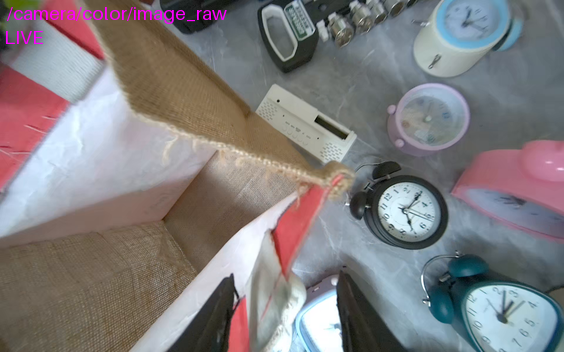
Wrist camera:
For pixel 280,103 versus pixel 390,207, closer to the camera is pixel 390,207.
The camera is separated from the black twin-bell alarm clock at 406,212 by 24 centimeters.
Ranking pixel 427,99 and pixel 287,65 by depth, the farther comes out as pixel 287,65.
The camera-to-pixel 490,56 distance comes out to 28 centimeters.
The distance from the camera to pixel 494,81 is 27 centimeters.
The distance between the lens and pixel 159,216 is 33 centimeters.
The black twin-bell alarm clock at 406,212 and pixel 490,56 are 25 centimeters apart.
